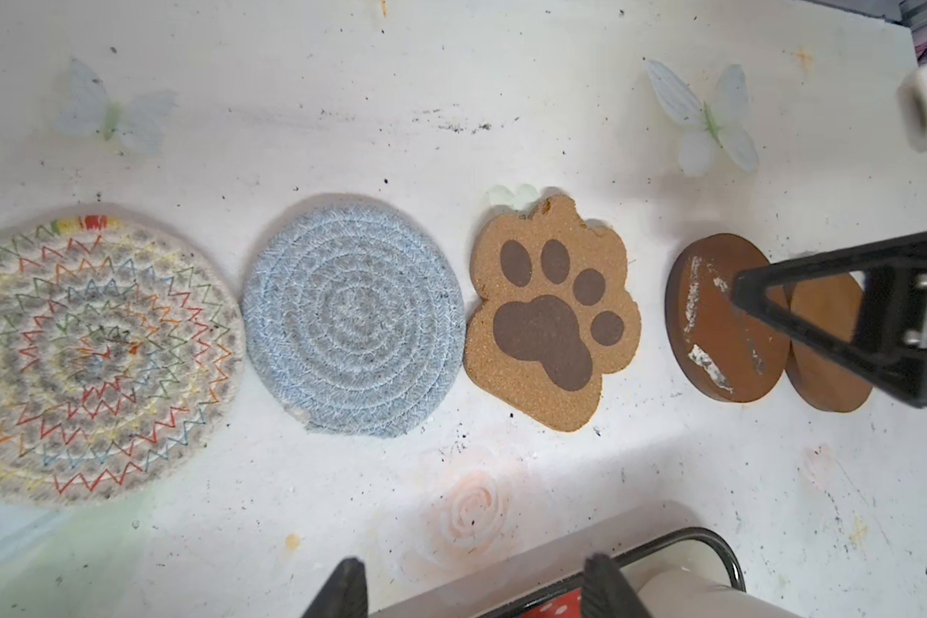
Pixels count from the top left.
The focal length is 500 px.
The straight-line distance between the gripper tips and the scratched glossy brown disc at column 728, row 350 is 292 mm.
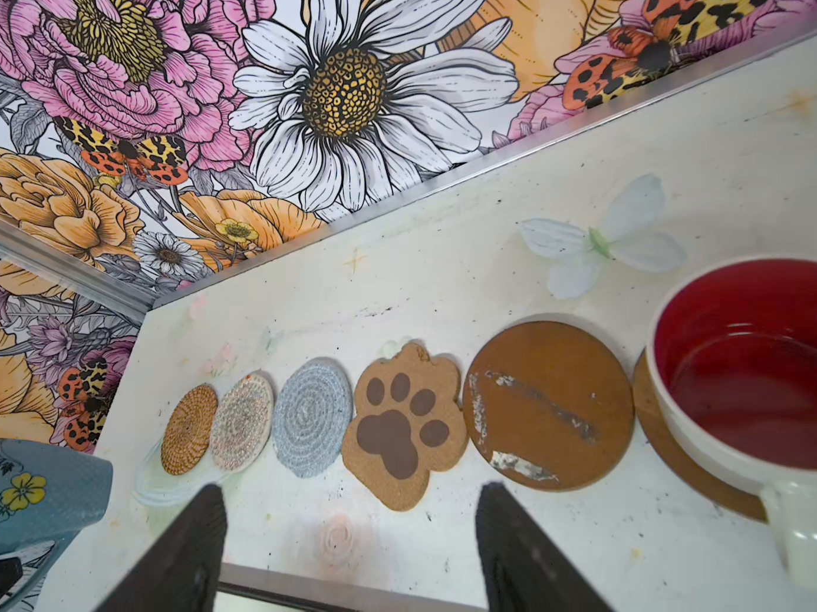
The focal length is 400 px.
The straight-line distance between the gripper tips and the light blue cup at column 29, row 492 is 349 mm.
